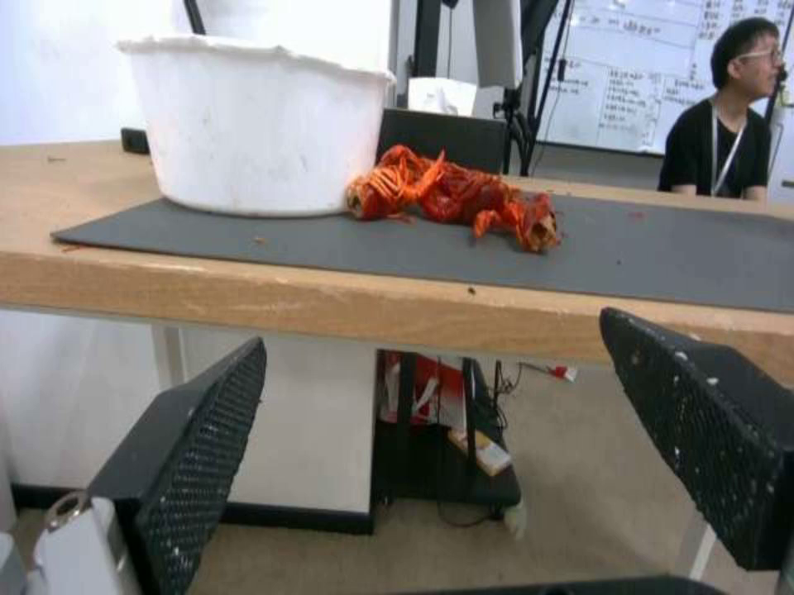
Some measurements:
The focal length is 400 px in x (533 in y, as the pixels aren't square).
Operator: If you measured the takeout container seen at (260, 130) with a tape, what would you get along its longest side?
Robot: 182 millimeters.
